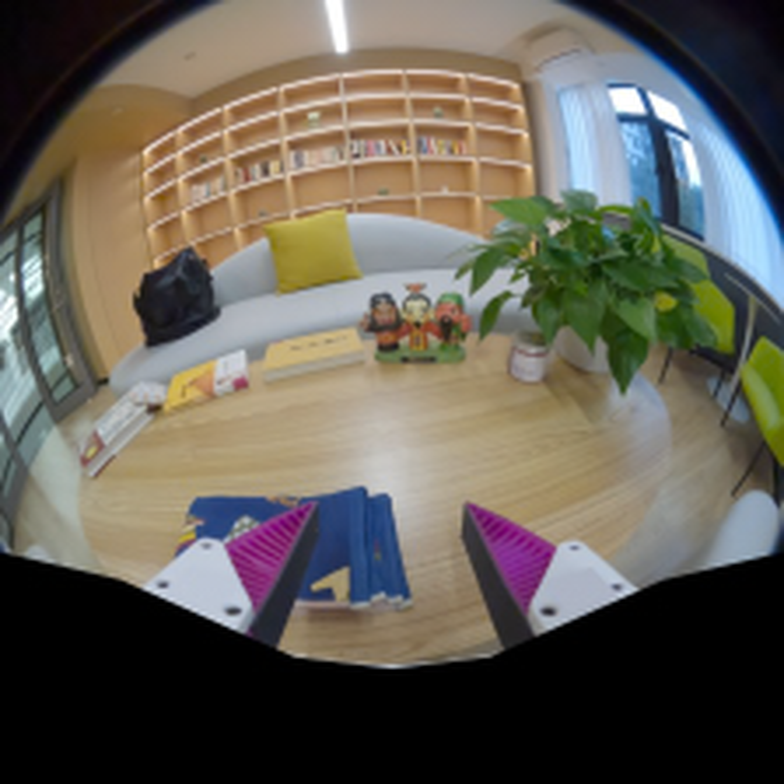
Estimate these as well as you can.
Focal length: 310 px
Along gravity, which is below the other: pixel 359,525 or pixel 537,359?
pixel 359,525

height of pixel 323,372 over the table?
0 mm

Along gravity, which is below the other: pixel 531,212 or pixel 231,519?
pixel 231,519

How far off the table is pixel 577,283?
194 mm

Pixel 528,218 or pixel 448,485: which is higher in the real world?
pixel 528,218

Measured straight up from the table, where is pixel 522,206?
293 mm

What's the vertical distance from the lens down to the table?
291 mm

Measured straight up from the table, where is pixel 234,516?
16 mm

